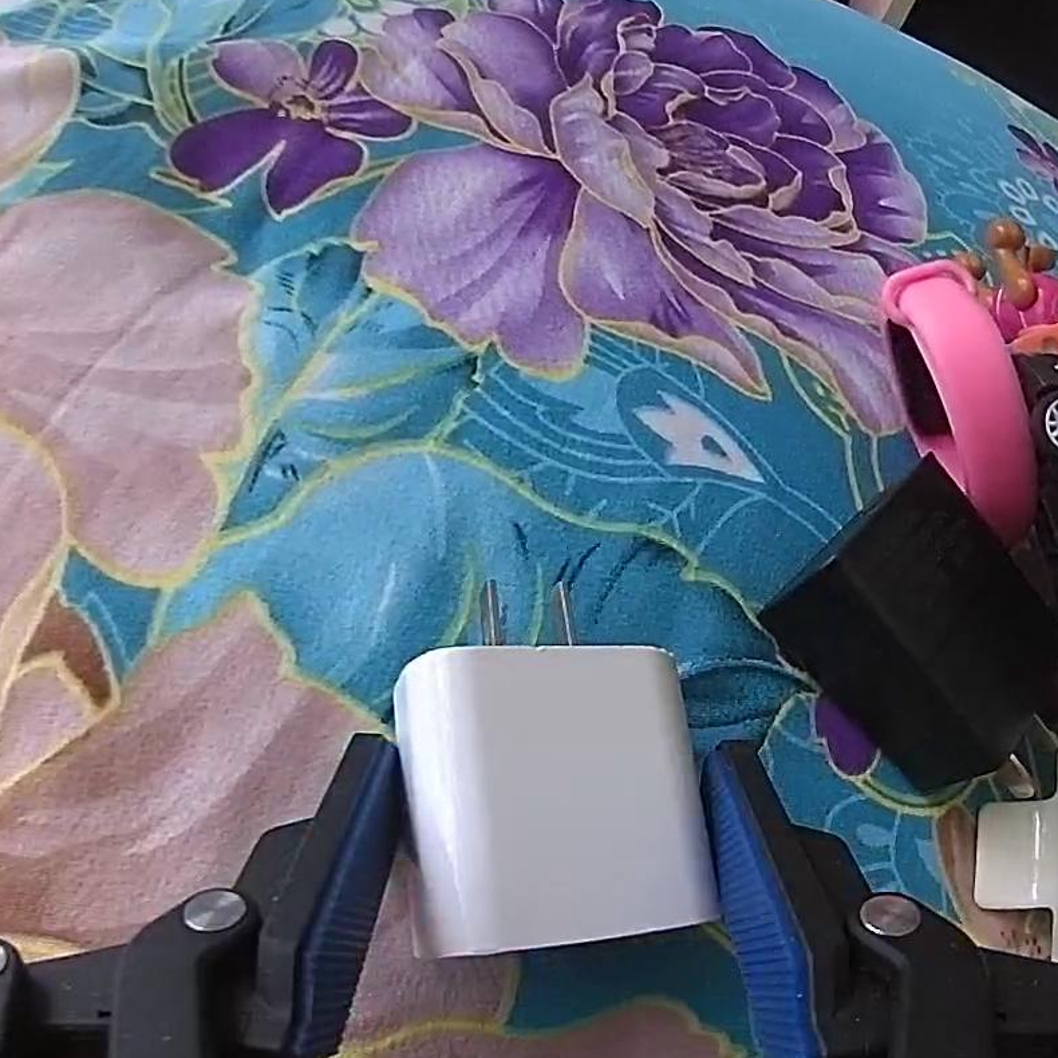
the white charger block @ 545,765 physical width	0.039 meters
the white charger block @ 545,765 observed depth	0.105 meters
